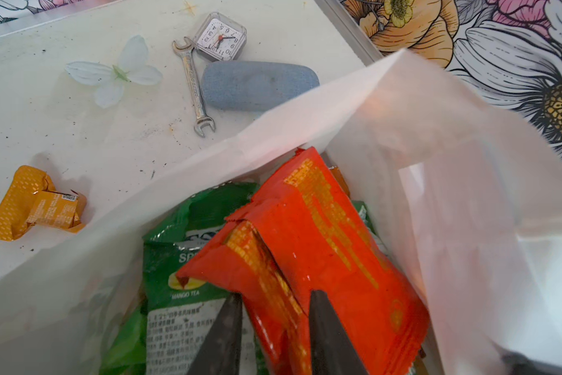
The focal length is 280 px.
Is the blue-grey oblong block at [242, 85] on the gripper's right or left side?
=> Left.
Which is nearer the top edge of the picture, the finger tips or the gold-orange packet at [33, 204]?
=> The gold-orange packet at [33, 204].
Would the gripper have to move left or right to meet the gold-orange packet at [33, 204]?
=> Left.
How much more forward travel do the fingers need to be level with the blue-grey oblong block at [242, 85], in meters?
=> 0.296 meters.
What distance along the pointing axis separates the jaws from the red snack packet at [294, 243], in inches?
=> 0.7 inches.
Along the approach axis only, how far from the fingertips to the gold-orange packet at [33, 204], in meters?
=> 0.175 meters.
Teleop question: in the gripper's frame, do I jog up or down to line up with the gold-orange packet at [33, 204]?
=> Down.
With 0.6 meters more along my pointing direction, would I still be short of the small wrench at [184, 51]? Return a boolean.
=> False
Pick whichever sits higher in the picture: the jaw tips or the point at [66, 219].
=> The point at [66, 219].
